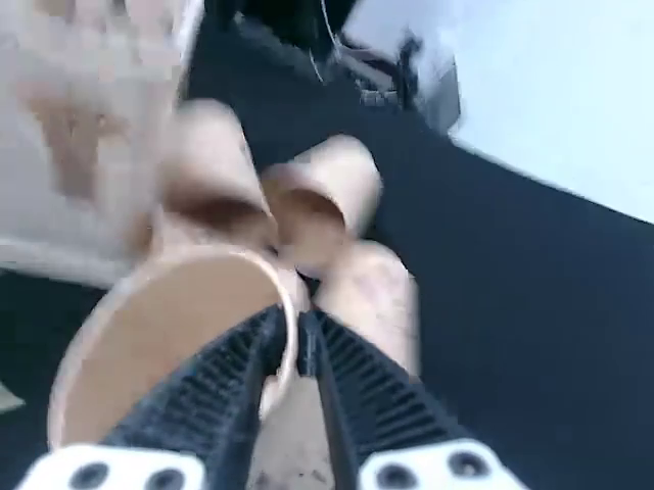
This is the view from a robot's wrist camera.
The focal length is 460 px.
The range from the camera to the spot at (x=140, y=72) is 18 cm.
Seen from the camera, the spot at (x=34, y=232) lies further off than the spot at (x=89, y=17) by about 9 cm.
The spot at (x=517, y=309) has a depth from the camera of 39 cm.
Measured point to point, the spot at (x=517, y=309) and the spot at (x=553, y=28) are 77 cm apart.
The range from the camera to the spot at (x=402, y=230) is 40 cm.
